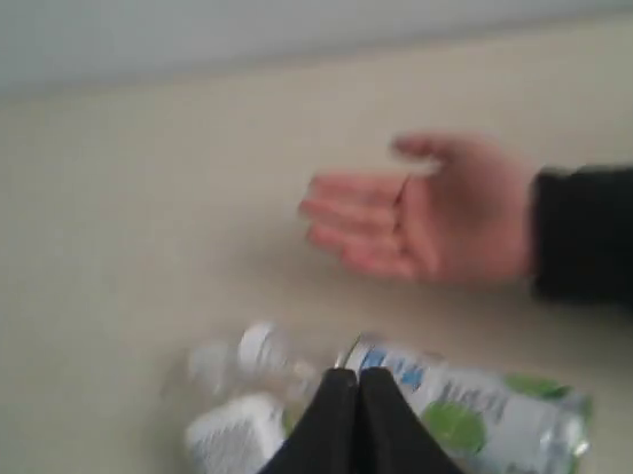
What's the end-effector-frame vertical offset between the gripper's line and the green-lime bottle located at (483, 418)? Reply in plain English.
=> To bring the jaws onto the green-lime bottle located at (483, 418) vertically in the wrist view, the gripper should travel 13.3 cm down.
